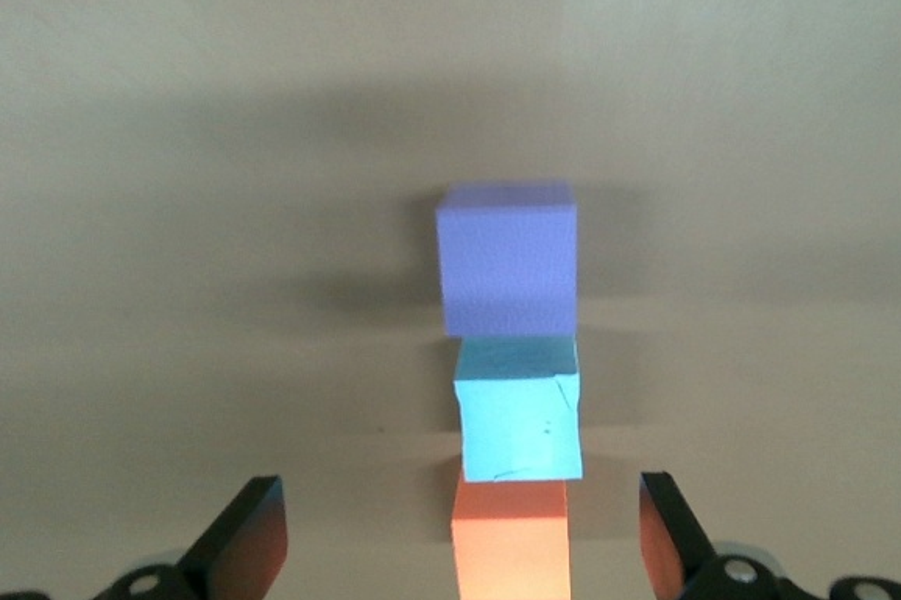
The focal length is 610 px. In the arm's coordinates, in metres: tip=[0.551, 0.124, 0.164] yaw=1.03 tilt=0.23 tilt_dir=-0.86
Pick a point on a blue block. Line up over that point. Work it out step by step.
Blue block: at (507, 239)
Going straight down, the gripper lands at: (493, 316)
Error right in the picture ≈ 0.006 m
Error up in the picture ≈ 0.036 m
Picture right, in the arm's axes = (cos(yaw), sin(yaw)) = (cos(1.03), sin(1.03)) = (0.515, 0.857)
Picture up, in the arm's axes = (-sin(yaw), cos(yaw)) = (-0.857, 0.515)
Move = error right · picture right + error up · picture up = 0.006 · (0.515, 0.857) + 0.036 · (-0.857, 0.515) = (-0.028, 0.024) m
Target = tip + move = (0.551, 0.124) + (-0.028, 0.024) = (0.523, 0.148) m
Length of the move = √((-0.028)² + 0.024²) = 0.037 m
Lined up already (within 0.02 m)? 0.037 ≥ 0.02, so no
